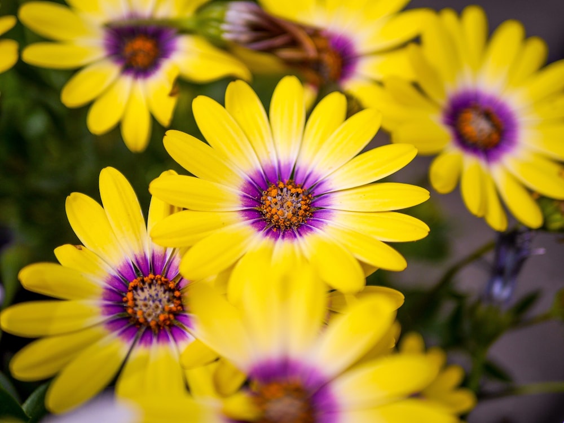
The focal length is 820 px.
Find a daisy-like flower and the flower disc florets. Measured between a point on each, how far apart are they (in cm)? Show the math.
Daisy-like flower: pixel (287, 187), depth ≈ 18.9 cm
Flower disc florets: pixel (152, 302), depth ≈ 17.6 cm
Offset across the image ≈ 3.8 cm
Depth offset = 18.9 - 17.6 = 1.3 cm
Total distance = √(offset across the image² + depth offset²) = √(3.8² + 1.3²) = 4.0 cm
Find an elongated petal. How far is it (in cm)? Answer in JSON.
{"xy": [384, 380], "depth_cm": 14.7}
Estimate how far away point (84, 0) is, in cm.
21.0
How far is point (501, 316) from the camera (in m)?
0.214
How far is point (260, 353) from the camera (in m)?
0.157
